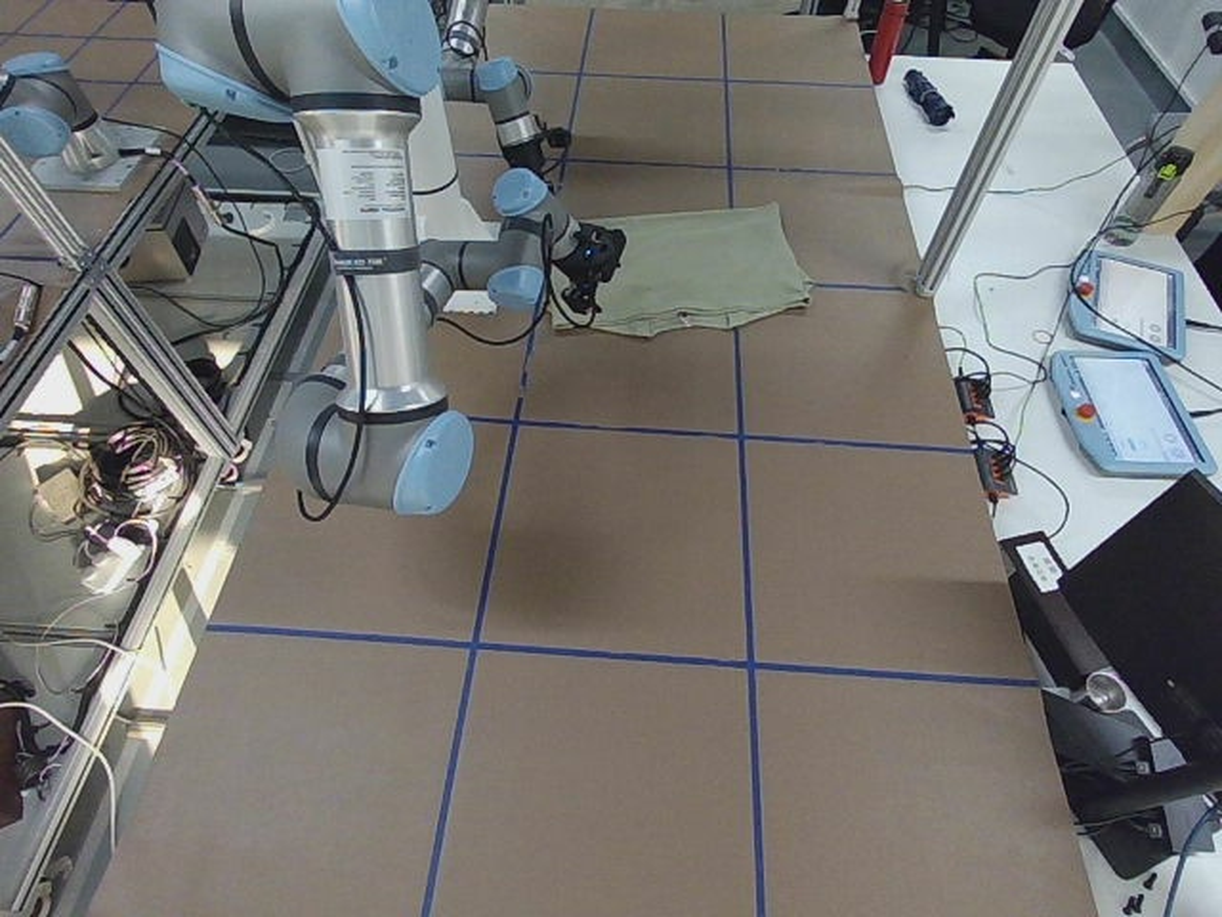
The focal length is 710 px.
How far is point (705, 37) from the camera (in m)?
2.068
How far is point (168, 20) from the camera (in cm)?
62.9
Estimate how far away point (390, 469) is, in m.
0.729
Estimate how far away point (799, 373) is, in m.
1.322
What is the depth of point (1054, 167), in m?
1.879
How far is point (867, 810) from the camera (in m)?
0.897
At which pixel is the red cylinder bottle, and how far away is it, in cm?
(888, 31), 199.2 cm
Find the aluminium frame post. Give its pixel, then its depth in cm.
(1041, 50), 103.2 cm
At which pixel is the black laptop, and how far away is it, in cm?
(1129, 629), 91.4 cm
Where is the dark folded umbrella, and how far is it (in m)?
(925, 96), 2.021 m
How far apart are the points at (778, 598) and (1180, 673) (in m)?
0.488
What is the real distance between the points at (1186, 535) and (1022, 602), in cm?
32.5
